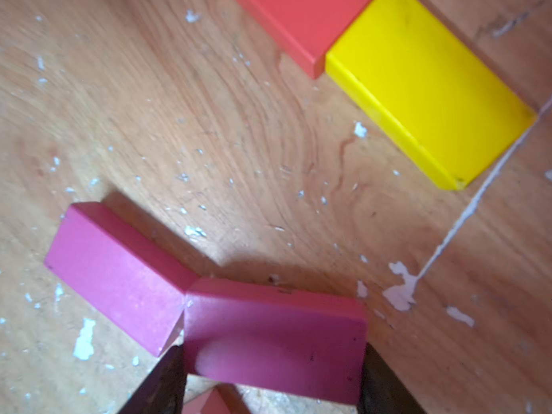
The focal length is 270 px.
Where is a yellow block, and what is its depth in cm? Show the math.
Position in the image: (415, 78)
Edges: (353, 21), (495, 158)
Span in the image = √((495 − 353)² + (158 − 21)²) = 197 px
Physical span ≈ 5.9 cm
Distance from the camera = focal length × physical span ÷ span in the image = 270 × 5.9 ÷ 197 = 8.1 cm
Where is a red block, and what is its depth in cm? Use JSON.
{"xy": [304, 7], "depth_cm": 8.9}
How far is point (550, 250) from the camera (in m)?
0.09
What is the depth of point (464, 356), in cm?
9.7
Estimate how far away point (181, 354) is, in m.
0.09
